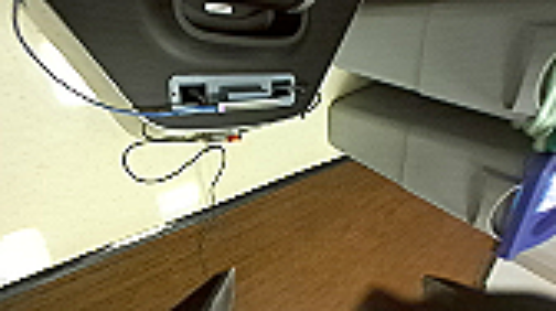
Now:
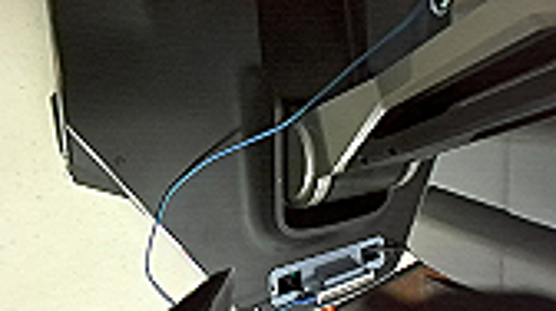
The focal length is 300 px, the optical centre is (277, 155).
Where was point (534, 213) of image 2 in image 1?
[439, 91]
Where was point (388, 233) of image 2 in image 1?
[302, 72]
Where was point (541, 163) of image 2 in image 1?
[450, 38]
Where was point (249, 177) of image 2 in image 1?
out of view
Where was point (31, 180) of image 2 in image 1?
out of view
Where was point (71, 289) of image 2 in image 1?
out of view
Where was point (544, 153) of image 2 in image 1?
[454, 27]
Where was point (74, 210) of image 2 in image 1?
out of view
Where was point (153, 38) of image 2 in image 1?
out of view
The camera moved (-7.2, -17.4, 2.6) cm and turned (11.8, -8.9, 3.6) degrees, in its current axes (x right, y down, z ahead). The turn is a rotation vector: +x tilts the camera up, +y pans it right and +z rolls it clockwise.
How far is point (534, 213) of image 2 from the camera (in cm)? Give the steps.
In image 1: (439, 91)
Lens distortion: small
Without the rotation = (439, 91) rotated by (-11.8, 8.9, -3.6) degrees = (497, 138)
Shift in y = 138 − 213 = -75 px
Pixels from centre = 138 − 155 = -17 px
Depth = (focal length × move down − pixels from centre × move ahead) ÷ shift = (300 × (-17.4) − (-17) × 2.6) ÷ (-75) = (-5220 − (-44.2)) ÷ (-75) = -5175.8 ÷ (-75) = 69.0 cm
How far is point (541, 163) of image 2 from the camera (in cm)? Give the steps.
In image 1: (450, 38)
Lens distortion: small
Without the rotation = (450, 38) rotated by (-11.8, 8.9, -3.6) degrees = (498, 84)
Shift in y = 84 − 163 = -79 px
Pixels from centre = 84 − 155 = -71 px
Depth = (focal length × move down − pixels from centre × move ahead) ÷ shift = (300 × (-17.4) − (-71) × 2.6) ÷ (-79) = (-5220 − (-184.6)) ÷ (-79) = -5035.4 ÷ (-79) = 63.7 cm
